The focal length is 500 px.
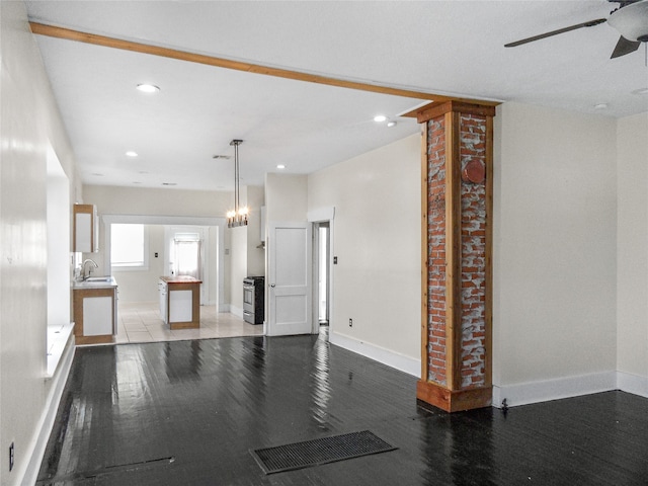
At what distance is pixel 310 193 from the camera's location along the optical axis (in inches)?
332

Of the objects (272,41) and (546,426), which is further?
(546,426)

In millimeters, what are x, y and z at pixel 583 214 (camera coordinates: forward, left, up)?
(4848, -2541, 282)

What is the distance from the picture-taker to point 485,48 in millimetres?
3238

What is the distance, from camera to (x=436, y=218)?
4500 millimetres

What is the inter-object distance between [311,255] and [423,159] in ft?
13.5

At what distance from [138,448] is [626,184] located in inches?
197

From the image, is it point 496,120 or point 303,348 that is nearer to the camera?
point 496,120

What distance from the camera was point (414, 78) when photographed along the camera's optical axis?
12.5 feet

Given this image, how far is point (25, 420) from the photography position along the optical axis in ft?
9.21

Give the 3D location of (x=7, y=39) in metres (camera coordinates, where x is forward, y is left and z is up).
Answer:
(2.28, 1.45, 0.93)

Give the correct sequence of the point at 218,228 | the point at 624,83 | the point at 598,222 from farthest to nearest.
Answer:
the point at 218,228 → the point at 598,222 → the point at 624,83

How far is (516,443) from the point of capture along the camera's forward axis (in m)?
3.61

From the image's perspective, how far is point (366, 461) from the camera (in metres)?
3.32

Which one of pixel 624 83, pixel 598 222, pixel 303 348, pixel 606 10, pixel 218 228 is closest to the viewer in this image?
pixel 606 10

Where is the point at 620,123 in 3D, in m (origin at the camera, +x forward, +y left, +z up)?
(5.00, -2.99, 1.21)

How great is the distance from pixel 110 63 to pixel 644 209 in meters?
4.87

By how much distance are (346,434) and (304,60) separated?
2.78 meters

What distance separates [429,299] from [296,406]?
157 centimetres

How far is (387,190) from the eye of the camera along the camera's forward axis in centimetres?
622

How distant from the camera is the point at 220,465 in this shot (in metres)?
3.25

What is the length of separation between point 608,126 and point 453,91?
1.96 meters

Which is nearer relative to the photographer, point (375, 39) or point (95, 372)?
point (375, 39)
